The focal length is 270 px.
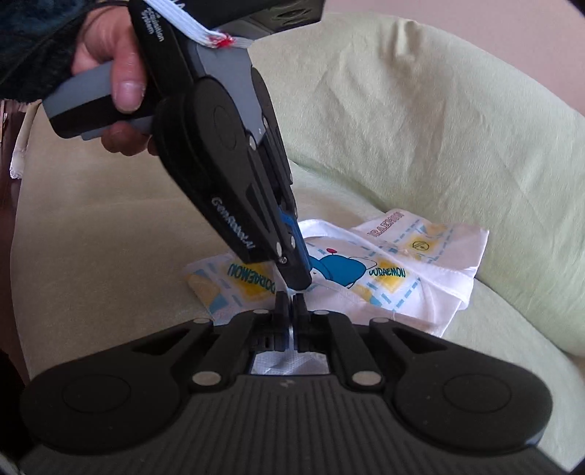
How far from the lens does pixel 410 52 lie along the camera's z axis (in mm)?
444

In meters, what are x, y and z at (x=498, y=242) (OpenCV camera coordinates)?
(0.391, 0.014, 0.398)

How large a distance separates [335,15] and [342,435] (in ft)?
2.561

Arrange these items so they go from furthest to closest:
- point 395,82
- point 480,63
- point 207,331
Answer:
point 395,82
point 480,63
point 207,331

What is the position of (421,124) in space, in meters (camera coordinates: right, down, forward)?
(0.265, -0.221, 0.466)

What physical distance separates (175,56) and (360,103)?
0.551 metres

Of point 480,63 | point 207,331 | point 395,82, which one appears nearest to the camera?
point 207,331

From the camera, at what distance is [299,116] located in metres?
0.626

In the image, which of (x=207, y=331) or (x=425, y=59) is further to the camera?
(x=425, y=59)

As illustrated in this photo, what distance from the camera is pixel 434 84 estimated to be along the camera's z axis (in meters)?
0.427

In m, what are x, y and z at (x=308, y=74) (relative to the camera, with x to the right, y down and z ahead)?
(0.048, -0.395, 0.588)

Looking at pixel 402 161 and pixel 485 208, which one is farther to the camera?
pixel 402 161

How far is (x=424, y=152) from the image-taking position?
0.475m

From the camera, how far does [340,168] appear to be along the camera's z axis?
604 millimetres

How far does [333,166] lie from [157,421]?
24.35 inches

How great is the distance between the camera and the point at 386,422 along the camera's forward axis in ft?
0.132

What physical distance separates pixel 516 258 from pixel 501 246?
4.1cm

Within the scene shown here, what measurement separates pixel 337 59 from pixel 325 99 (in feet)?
0.358

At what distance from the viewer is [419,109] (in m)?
0.461

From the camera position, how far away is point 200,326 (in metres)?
0.080

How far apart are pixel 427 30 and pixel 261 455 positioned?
2.247 feet

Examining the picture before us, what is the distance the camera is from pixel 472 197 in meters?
0.423

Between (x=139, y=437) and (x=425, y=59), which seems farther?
(x=425, y=59)
